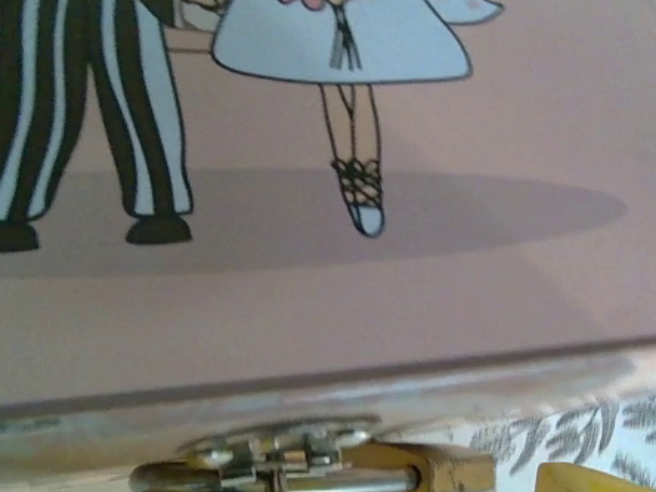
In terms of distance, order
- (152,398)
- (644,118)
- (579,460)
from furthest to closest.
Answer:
1. (579,460)
2. (644,118)
3. (152,398)

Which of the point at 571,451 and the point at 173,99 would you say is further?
the point at 571,451

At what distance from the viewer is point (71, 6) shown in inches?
2.76

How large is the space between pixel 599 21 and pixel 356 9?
40 mm

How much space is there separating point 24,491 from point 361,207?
0.107 metres

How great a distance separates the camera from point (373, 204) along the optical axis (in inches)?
2.62

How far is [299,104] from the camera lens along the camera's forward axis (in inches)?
2.76

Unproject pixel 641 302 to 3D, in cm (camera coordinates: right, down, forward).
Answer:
(3.9, 0.7, 6.8)

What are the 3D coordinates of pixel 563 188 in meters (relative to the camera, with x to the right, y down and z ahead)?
(0.031, -0.008, 0.073)

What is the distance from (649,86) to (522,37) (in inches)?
0.85

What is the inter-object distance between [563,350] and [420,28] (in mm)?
47

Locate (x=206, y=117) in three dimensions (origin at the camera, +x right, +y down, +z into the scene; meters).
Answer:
(-0.014, -0.014, 0.067)

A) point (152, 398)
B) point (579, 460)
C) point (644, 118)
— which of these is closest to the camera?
point (152, 398)

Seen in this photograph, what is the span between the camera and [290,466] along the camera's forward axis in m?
0.075

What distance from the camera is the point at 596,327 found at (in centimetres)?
6.5

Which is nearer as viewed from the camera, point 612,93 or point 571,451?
point 612,93

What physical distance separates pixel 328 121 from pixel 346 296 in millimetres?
22

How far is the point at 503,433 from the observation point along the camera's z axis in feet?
0.480

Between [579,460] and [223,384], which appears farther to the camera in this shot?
[579,460]

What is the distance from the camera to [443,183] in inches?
2.74

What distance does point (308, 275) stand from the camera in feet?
0.202

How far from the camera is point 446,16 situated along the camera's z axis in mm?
81
